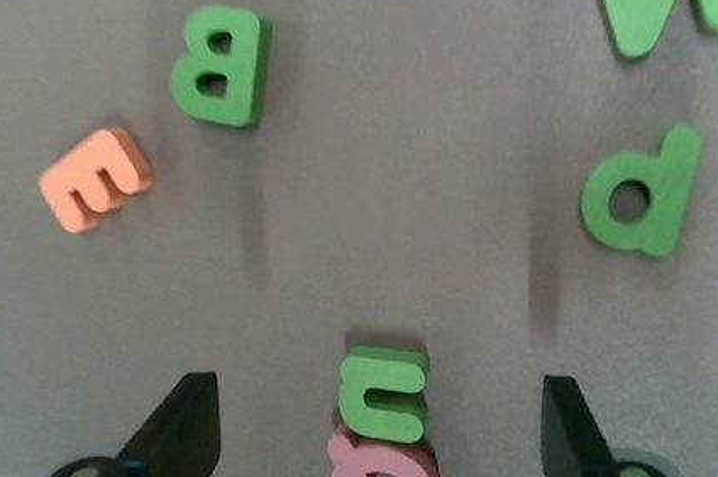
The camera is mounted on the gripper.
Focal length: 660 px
> Does a 5.3 cm opening suffice to grasp the green letter across its width?
yes
> What is the distance between the camera and the green letter? Answer in centimeters. A rough figure will do.
about 19 cm
